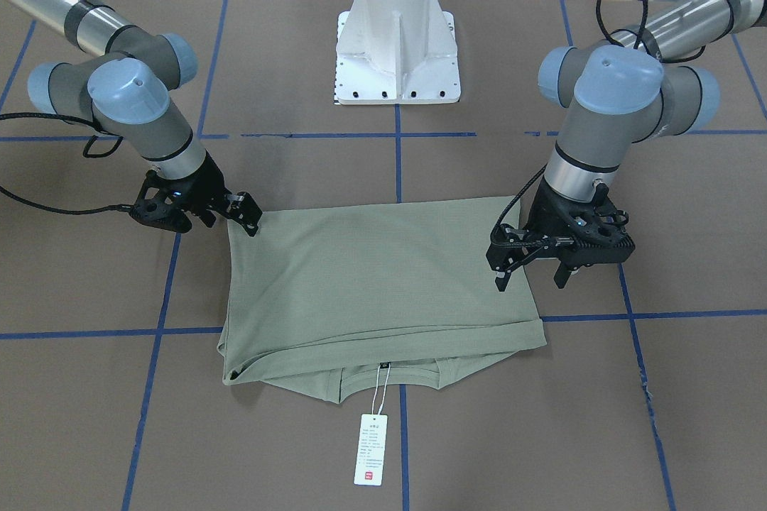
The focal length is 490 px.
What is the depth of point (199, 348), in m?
0.806
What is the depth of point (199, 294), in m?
0.842
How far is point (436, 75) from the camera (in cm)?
105.9
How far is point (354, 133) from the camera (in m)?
1.004
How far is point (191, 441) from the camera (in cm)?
74.5
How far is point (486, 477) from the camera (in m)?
0.737
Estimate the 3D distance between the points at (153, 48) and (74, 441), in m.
0.594
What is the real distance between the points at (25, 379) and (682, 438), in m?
1.041
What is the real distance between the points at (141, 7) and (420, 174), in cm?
77.4
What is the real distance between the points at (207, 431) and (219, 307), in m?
0.202
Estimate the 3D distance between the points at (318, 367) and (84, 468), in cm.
36.3
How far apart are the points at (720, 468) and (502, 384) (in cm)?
35.4
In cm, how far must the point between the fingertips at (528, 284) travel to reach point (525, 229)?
10.4
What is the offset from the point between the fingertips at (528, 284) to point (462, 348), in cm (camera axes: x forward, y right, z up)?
12.4, -8.6, -11.4
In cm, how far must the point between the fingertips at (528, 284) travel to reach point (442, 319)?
19.9
